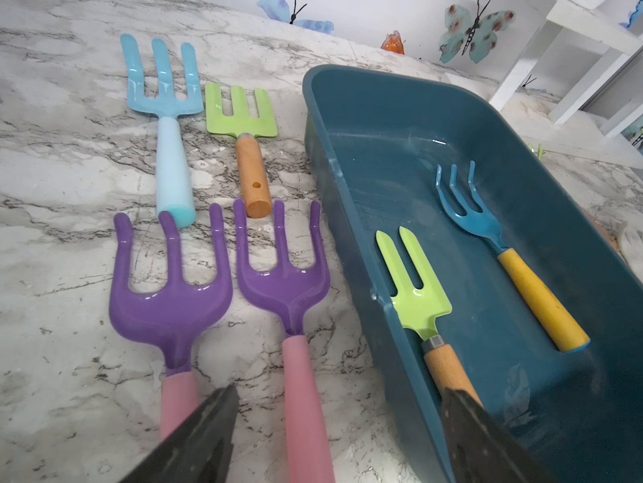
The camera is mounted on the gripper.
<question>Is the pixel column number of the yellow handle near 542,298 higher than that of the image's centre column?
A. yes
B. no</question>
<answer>A. yes</answer>
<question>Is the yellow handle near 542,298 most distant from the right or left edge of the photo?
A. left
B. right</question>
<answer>A. left</answer>
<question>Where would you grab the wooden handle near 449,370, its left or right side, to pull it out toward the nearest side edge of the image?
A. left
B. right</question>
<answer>B. right</answer>
